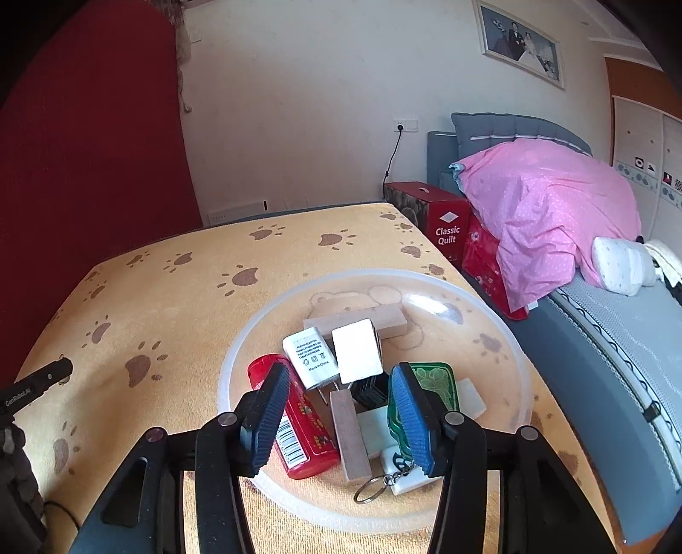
Prompt: Is the point at <255, 361> nearer to the camera than the point at <275, 118>, or the other way round?
Response: The point at <255, 361>.

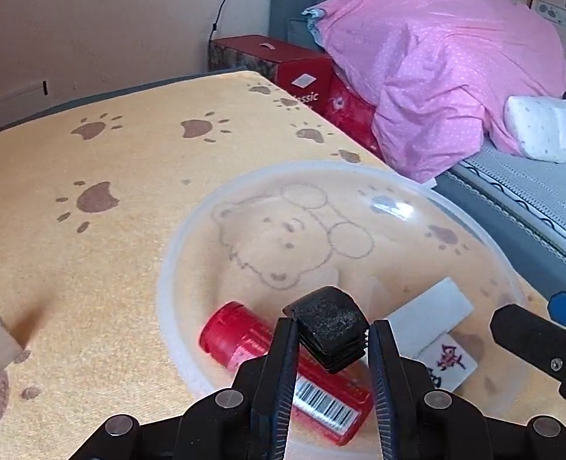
Prompt: Is the point at <462, 301> nearer to the camera than the point at <383, 337>, or the other way round?
Response: The point at <383, 337>.

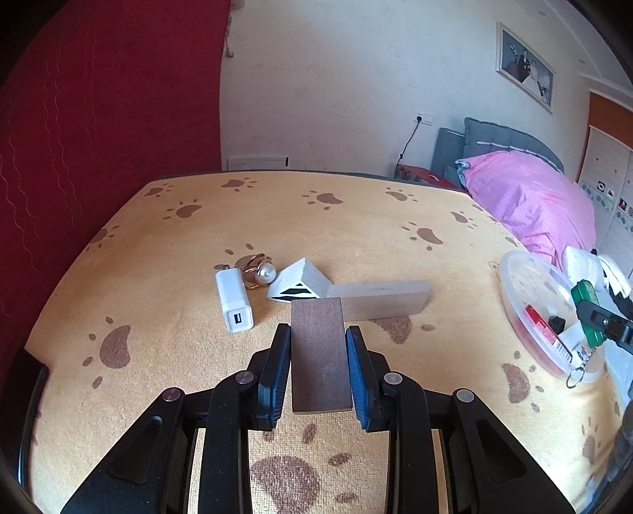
Prompt: Is the point at <275, 263> nearer to the camera than the point at <352, 318>, or the other way round?
Response: The point at <352, 318>.

